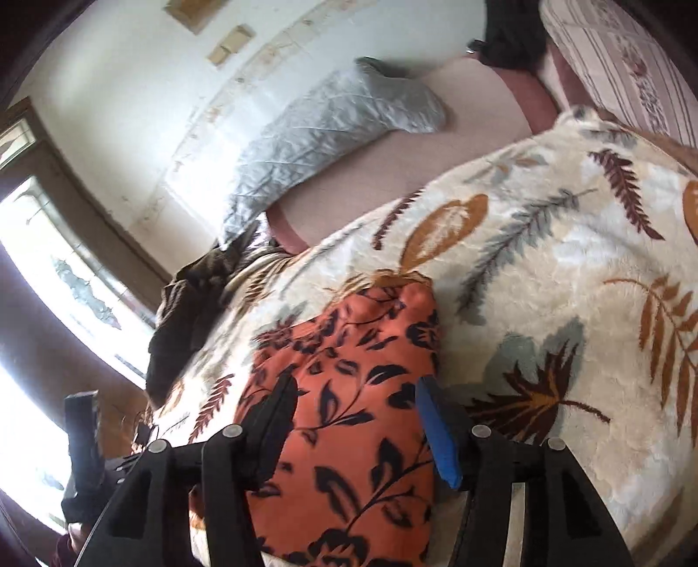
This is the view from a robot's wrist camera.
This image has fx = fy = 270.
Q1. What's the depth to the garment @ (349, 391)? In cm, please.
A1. 19.8 cm.

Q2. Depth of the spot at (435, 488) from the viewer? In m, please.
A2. 0.149 m.

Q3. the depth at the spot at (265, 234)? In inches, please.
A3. 30.7 in.

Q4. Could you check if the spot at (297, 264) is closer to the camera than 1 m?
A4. Yes.

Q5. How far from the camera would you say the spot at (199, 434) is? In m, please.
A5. 0.374 m.

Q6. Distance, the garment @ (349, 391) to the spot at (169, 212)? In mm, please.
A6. 1317 mm.

